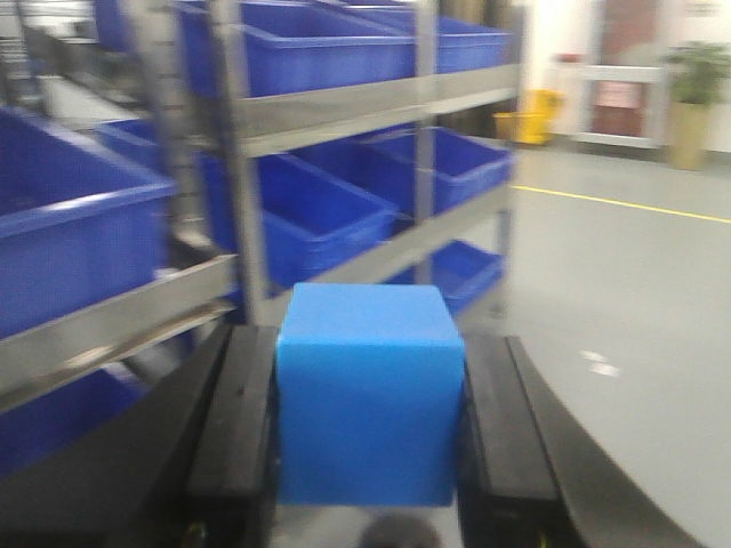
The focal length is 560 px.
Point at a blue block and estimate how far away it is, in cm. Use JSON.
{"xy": [371, 354], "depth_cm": 9.8}
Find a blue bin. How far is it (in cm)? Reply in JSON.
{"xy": [82, 211], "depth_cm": 71.0}
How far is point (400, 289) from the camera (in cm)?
12.1
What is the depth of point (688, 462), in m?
1.46
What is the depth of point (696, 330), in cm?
207.9
